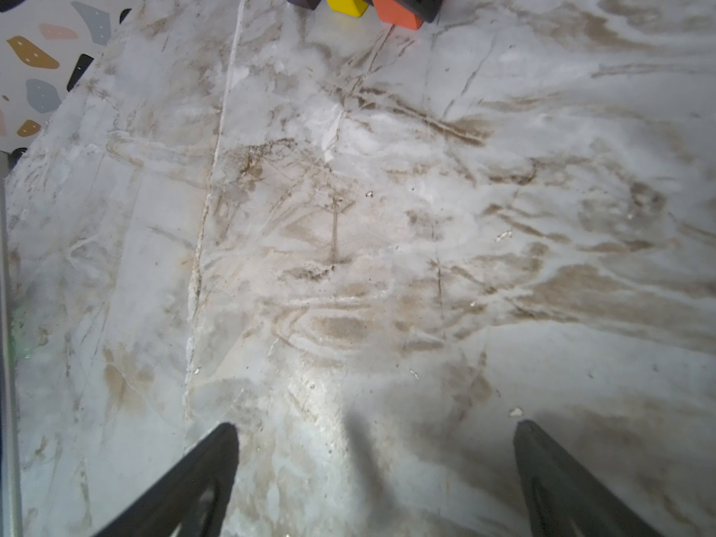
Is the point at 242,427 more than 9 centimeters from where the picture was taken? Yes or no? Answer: yes
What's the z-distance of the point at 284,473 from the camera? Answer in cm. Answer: It's roughly 13.1 centimeters from the lens.
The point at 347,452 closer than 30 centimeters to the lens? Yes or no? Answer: yes
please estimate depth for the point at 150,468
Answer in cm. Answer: It's about 16.6 centimeters away.
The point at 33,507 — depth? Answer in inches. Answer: I'd estimate 7.9 inches.
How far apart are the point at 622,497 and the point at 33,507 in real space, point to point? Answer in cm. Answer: They're about 31.1 centimeters apart.
